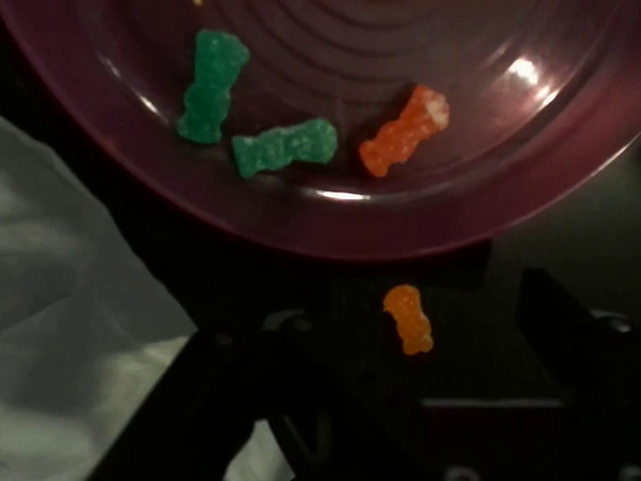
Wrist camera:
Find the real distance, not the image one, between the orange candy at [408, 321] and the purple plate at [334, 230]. 5.1 centimetres
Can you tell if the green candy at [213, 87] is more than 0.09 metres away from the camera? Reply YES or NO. YES
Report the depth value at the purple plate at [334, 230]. 14.6 centimetres
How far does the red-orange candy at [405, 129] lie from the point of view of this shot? 14.2 centimetres
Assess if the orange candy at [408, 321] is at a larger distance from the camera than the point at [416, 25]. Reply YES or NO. YES
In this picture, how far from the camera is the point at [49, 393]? 16.8 centimetres
